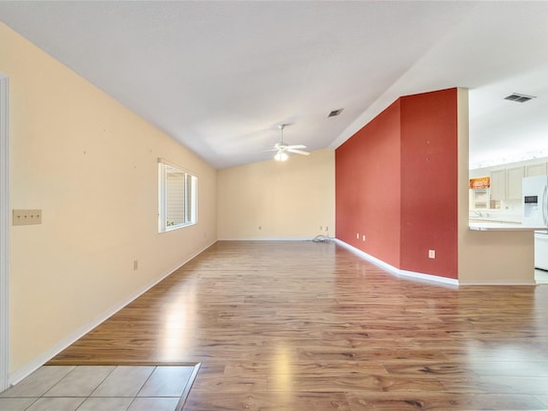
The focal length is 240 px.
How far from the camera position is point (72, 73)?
2026mm

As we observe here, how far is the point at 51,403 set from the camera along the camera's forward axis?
4.72ft

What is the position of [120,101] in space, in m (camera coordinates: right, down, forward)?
(-1.73, -1.17, 2.65)

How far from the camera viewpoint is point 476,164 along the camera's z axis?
8016mm

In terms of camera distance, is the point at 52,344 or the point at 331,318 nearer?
the point at 52,344

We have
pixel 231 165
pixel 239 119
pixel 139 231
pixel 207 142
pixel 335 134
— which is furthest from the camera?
pixel 231 165

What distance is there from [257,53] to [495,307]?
3836mm

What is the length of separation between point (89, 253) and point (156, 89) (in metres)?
1.77

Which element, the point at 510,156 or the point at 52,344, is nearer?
the point at 52,344

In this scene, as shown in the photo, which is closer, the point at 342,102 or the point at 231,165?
the point at 342,102

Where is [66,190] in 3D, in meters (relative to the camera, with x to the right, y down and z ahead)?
(-1.77, -0.13, 1.99)

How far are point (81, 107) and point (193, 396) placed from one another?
2.53 m

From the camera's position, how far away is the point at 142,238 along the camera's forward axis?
3217 mm

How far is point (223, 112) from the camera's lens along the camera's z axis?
334cm

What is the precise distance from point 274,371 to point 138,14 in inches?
103

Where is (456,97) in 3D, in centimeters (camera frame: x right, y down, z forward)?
(275, -162, 368)

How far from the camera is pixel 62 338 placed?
1.94 metres

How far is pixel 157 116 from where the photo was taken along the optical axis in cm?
313

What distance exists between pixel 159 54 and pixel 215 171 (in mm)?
6158

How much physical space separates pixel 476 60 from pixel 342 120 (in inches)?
91.2

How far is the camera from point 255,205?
27.0 ft

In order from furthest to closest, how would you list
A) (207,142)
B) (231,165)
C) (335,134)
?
1. (231,165)
2. (335,134)
3. (207,142)

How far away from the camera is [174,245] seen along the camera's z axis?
434 centimetres
